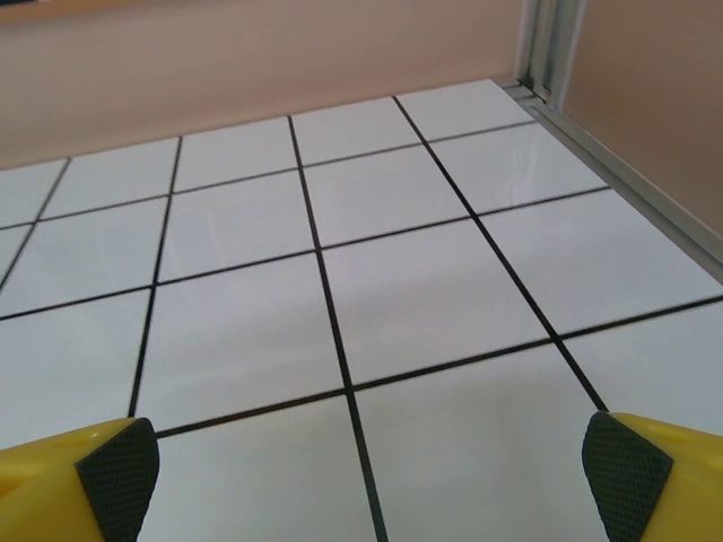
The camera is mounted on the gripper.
For this image, determine the depth of the spot at pixel (25,454).

7.5 centimetres

For this image, determine the depth of the spot at pixel (121,178).

36.2 centimetres

For this image, determine the depth of the spot at pixel (506,63).

45.6 centimetres

For this image, determine the depth of the spot at pixel (564,201).

28.7 centimetres

For this image, determine the depth of the spot at pixel (414,290).

24.3 centimetres

For this image, determine the depth of the spot at pixel (84,194).

35.0 centimetres

Can you tell if the spot at pixel (673,314) is more than 30 centimetres away from the camera?

nope

